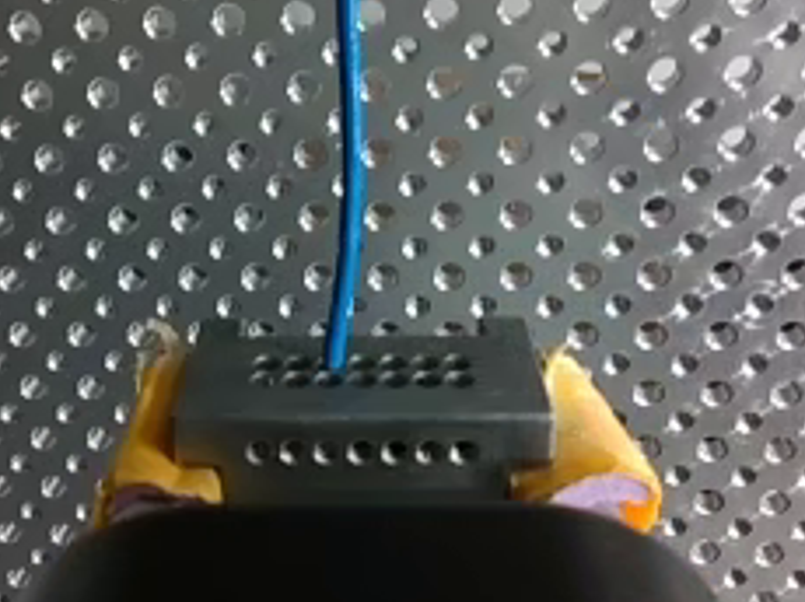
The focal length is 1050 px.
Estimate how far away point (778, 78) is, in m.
0.286
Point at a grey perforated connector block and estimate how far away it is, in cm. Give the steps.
Pixel: (414, 428)
Edges: (176, 414), (547, 410)
Apparent size = √((547 - 176)² + (414 - 410)²) = 371 px
Physical size ≈ 4.0 cm
Distance = focal length × physical size / apparent size = 1050 × 4.0 / 371 = 11.3 cm
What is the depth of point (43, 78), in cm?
31.0
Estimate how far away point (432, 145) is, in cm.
30.5
